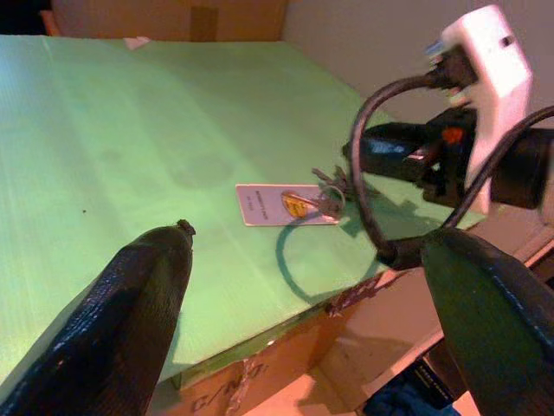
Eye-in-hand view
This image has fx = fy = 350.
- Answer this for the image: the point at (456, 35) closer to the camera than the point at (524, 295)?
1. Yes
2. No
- 2. No
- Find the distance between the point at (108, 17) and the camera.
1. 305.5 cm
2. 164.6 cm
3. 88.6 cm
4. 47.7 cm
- 4. 47.7 cm
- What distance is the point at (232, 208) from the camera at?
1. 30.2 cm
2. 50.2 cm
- 1. 30.2 cm
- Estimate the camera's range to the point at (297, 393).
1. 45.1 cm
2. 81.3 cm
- 2. 81.3 cm
